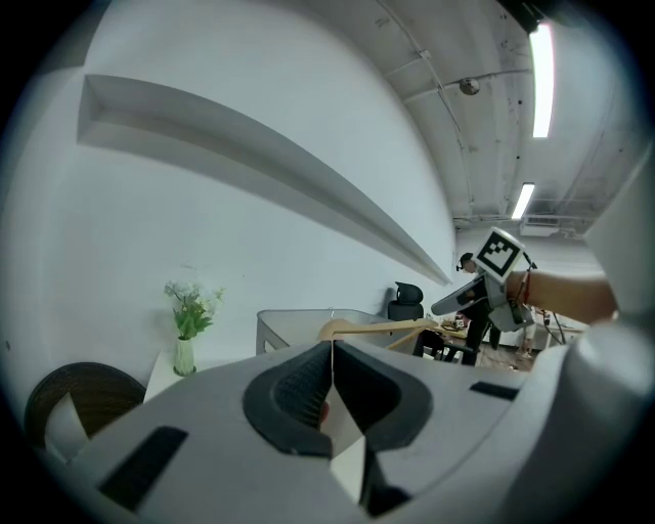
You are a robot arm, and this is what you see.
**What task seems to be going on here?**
A gripper seems to be handling a wooden clothes hanger.

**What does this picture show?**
A fisheye view past dark gripper fingers shows a white room with a vase of flowers, a wooden hanger, an arm holding a device with a square marker, and a person in the background.

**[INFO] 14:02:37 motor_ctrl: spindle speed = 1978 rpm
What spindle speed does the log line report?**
The log line reports a spindle speed of 1978 rpm.

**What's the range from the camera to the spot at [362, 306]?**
0.971 m

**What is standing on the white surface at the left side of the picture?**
A vase of white flowers

